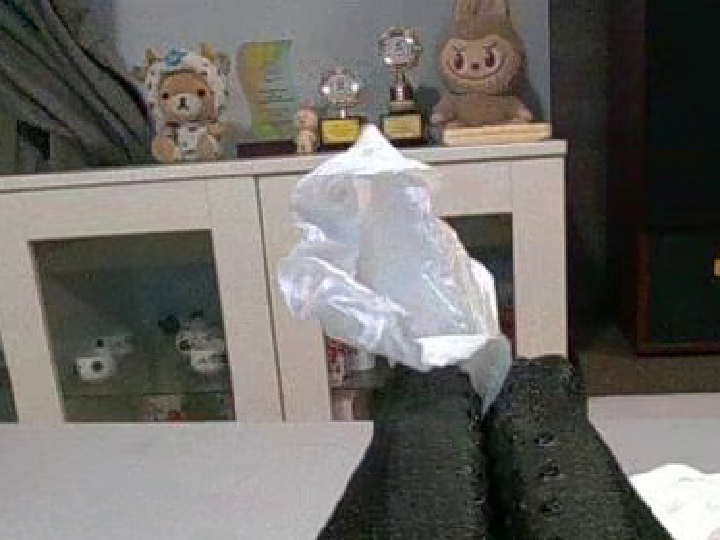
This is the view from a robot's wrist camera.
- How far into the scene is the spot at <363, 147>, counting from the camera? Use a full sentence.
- The distance from the camera to the spot at <363, 147> is 11.3 centimeters.
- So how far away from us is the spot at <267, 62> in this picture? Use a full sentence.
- The spot at <267, 62> appears at a camera distance of 117.7 centimeters.
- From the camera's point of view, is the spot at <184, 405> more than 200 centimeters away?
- no
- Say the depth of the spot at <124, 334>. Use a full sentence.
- The distance between the lens and the spot at <124, 334> is 106.7 centimeters.
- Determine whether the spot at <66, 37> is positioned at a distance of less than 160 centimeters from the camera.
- yes
